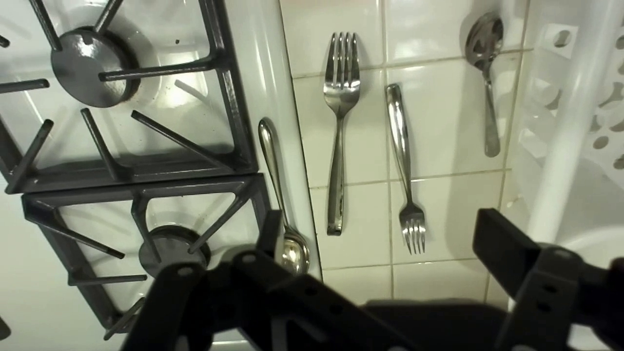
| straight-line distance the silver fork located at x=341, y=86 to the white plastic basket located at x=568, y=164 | 173mm |
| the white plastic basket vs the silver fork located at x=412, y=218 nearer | the white plastic basket |
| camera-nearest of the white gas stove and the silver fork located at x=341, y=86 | the silver fork |
